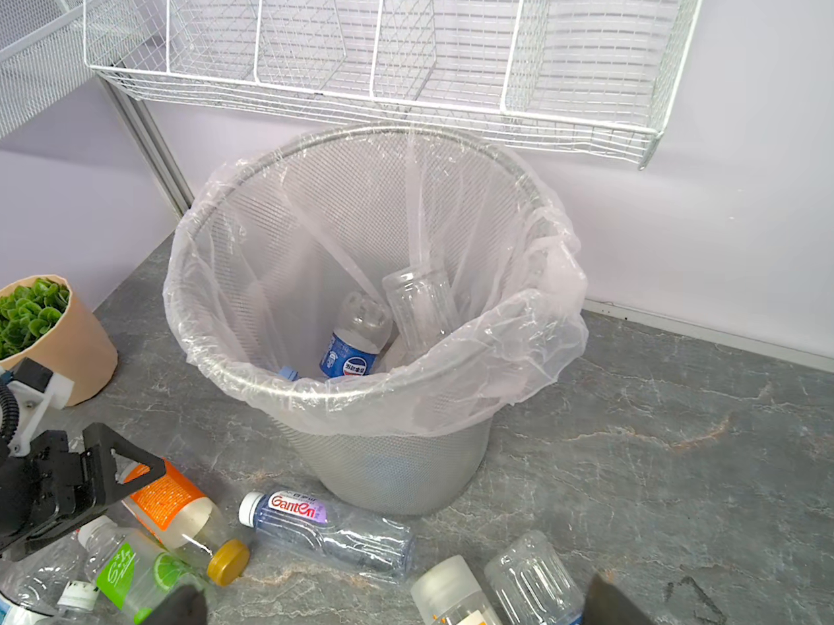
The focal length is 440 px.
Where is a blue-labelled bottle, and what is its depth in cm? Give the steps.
Location: (358, 540)
Opposite edges: (243, 499), (411, 558)
Apparent span = sqrt((411 - 243)**2 + (558 - 499)**2) = 178 px
Actual span ~ 18.3 cm
Depth = focal length * actual span / apparent span = 440 * 18.3 / 178 = 45.2 cm
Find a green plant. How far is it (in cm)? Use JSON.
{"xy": [24, 314], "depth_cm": 54.7}
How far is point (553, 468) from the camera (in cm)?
48.7
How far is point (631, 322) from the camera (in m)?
0.58
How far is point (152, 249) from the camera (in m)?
0.84
